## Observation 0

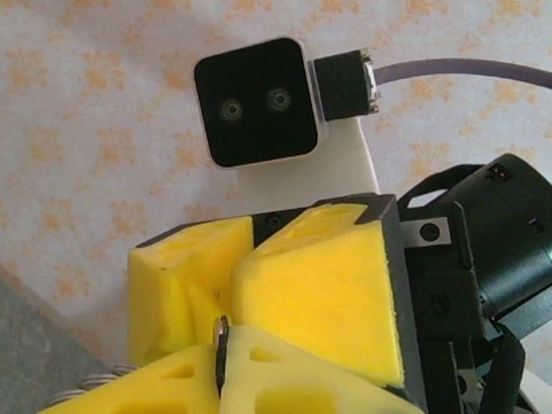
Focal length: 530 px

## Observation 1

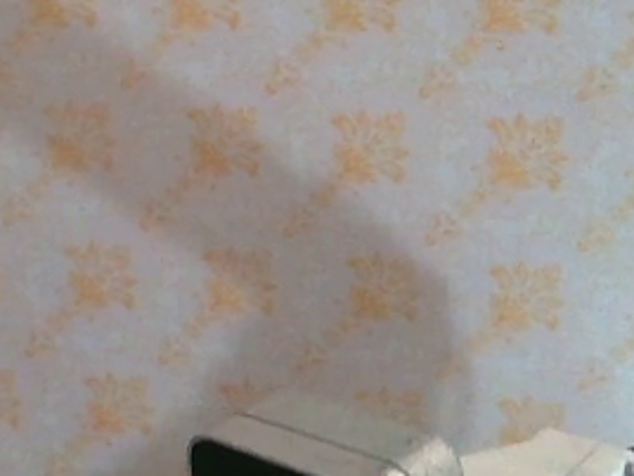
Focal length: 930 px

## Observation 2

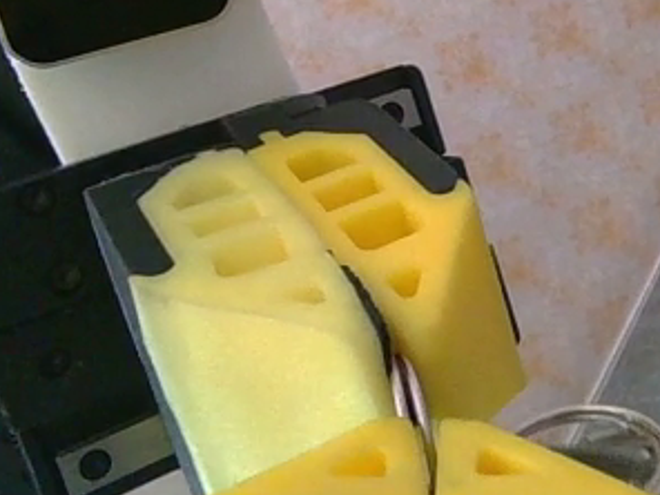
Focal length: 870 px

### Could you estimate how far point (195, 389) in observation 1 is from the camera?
25.2 in

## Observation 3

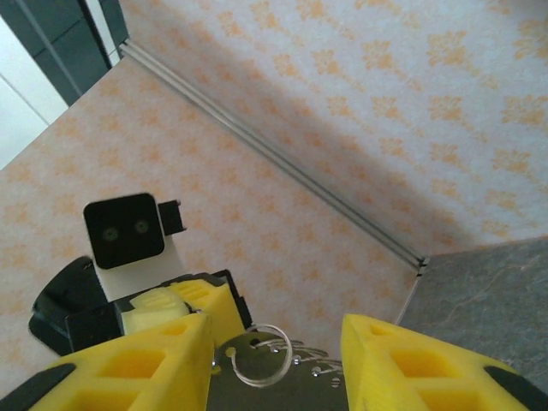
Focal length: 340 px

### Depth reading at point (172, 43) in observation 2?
6.5 in

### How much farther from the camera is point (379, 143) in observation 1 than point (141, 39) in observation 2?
17.8 in

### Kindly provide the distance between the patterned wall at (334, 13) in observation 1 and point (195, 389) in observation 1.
10.4 in

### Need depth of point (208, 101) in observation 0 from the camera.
7.5 in

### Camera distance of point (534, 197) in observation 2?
31.1 in

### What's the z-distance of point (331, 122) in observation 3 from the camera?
25.9 in

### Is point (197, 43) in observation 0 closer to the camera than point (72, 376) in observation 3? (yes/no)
no

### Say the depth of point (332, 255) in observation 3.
33.8 in

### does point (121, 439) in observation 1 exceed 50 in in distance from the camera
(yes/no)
no

